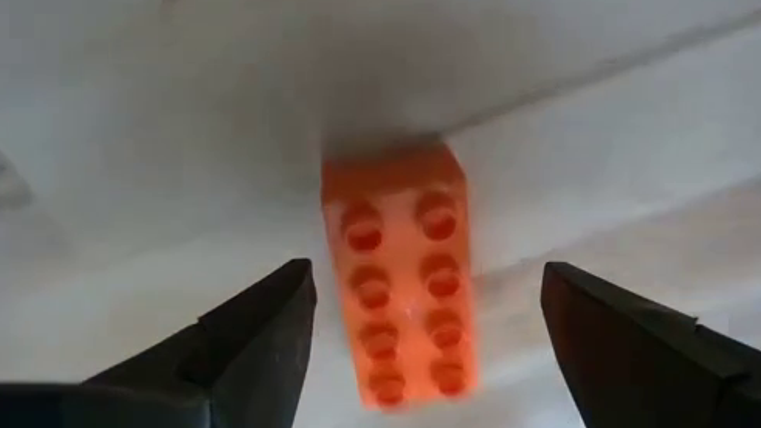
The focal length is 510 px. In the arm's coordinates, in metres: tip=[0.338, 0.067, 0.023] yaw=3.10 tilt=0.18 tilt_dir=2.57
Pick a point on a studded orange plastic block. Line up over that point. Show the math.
Studded orange plastic block: pixel (397, 196)
Spot straight below the gripper: (430, 264)
Error right in the image ≈ -0.009 m
Error up in the image ≈ 0.018 m
Image right, in the arm's axes = (cos(yaw), sin(yaw)) = (cos(3.10), sin(3.10)) = (-0.999, 0.042)
Image up, in the arm's axes = (-sin(yaw), cos(yaw)) = (-0.042, -0.999)
Move = error right × image right + error up × image up = -0.009 × (-0.999, 0.042) + 0.018 × (-0.042, -0.999) = (0.008, -0.018) m
Target = tip + move = (0.338, 0.067) + (0.008, -0.018) = (0.346, 0.049) m
Length of the move = √(0.008² + (-0.018)²) = 0.01970 m
Lined up to begin with (within 0.02 m)? 0.01970 < 0.02, so yes
